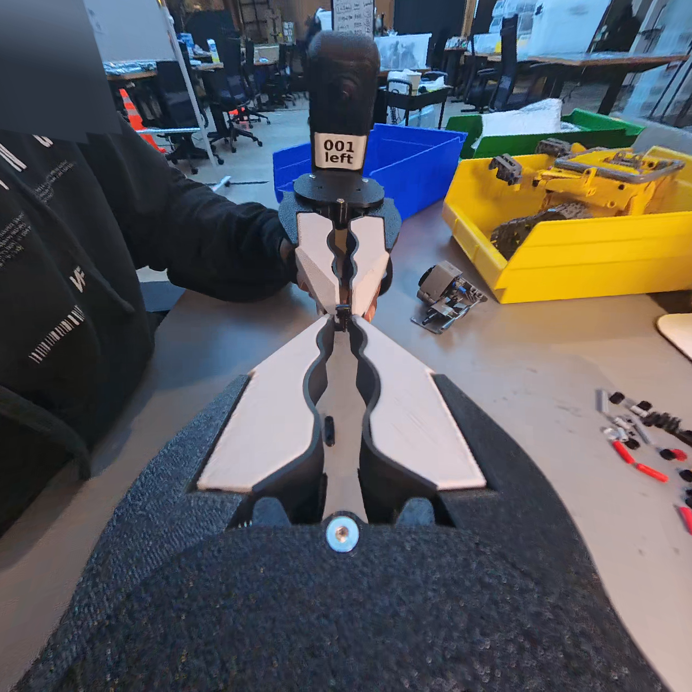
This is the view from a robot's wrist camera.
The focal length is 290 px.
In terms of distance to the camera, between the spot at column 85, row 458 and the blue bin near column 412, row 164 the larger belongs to the blue bin near column 412, row 164.
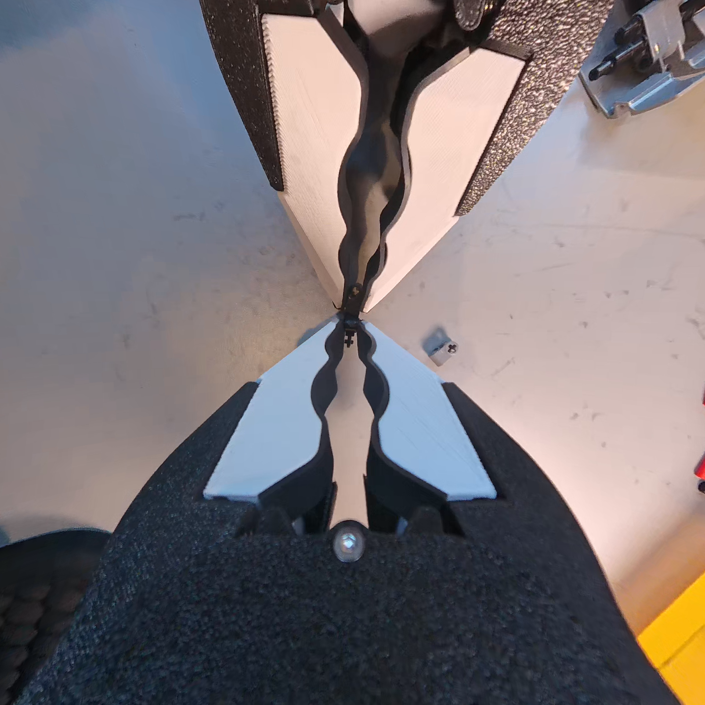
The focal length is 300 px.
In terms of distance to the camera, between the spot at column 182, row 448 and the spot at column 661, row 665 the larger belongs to the spot at column 661, row 665.
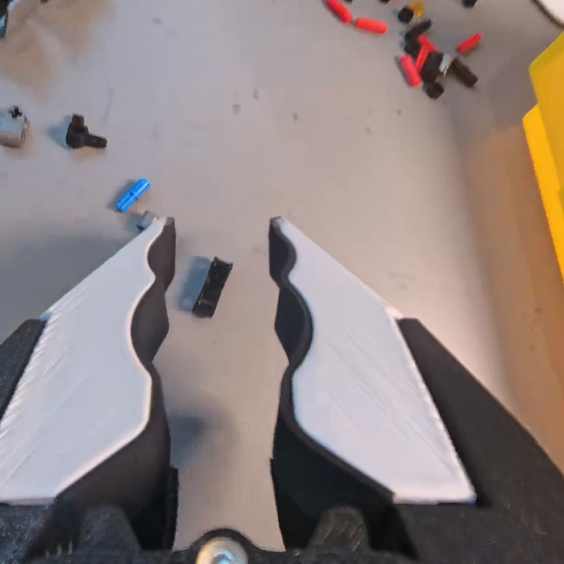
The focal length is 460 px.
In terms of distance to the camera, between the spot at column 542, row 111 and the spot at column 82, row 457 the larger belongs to the spot at column 542, row 111.
